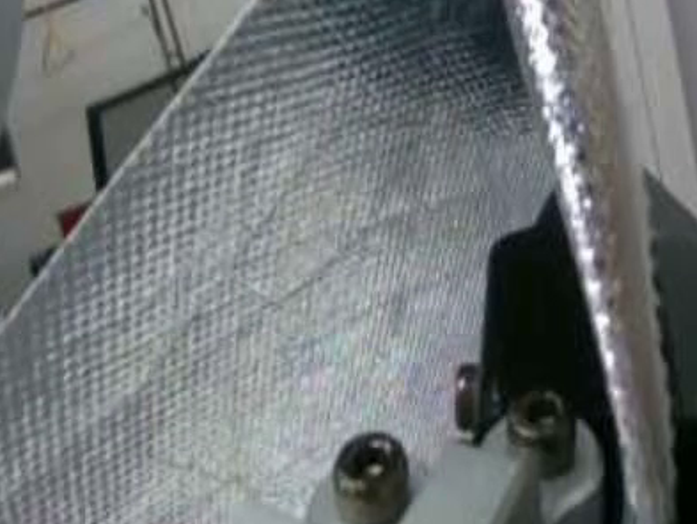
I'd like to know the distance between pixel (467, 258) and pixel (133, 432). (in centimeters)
6.7
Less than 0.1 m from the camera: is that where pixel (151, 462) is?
no
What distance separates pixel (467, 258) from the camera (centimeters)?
17.0
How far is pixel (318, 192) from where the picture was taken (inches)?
6.7
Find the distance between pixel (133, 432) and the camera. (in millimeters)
174
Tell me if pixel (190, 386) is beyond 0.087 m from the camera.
yes
